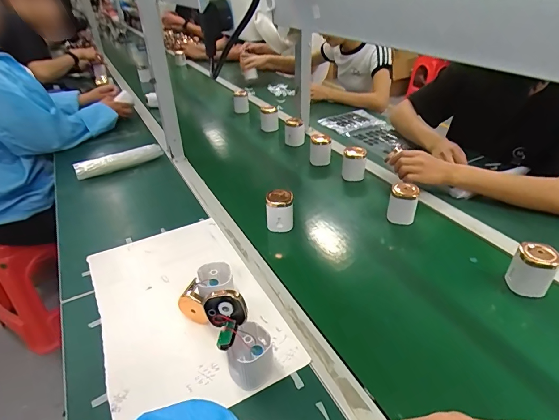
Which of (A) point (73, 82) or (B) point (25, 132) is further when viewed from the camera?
(A) point (73, 82)

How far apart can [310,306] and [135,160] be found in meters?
0.623

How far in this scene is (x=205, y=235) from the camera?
2.403ft

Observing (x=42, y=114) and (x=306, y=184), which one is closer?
(x=306, y=184)

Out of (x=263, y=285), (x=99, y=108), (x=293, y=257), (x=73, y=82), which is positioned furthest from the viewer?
(x=73, y=82)

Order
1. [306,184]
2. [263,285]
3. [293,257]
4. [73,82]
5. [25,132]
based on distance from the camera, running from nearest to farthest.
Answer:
[263,285], [293,257], [306,184], [25,132], [73,82]

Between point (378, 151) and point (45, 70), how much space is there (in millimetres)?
1547

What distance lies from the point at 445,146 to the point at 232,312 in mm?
725

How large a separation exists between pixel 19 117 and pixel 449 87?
1.294 metres

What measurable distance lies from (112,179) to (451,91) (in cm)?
102.9

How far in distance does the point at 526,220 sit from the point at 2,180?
58.41 inches

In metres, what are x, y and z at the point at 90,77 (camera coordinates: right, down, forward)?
(-1.087, -0.759, 2.032)

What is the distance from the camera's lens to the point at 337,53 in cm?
156.1

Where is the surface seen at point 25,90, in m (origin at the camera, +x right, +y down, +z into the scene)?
(-0.771, -0.361, 1.073)

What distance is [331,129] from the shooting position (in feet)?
3.944

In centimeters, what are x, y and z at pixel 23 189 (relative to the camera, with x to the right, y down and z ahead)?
(-81.4, -6.6, 112.8)

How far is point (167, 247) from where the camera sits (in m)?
0.712

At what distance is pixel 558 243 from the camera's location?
2.576ft

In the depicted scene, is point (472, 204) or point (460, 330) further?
point (472, 204)

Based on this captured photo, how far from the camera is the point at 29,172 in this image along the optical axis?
3.756ft

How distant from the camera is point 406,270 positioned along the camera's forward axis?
29.03 inches

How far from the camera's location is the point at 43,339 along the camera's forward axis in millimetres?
1436

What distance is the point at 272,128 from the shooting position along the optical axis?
1.217 m
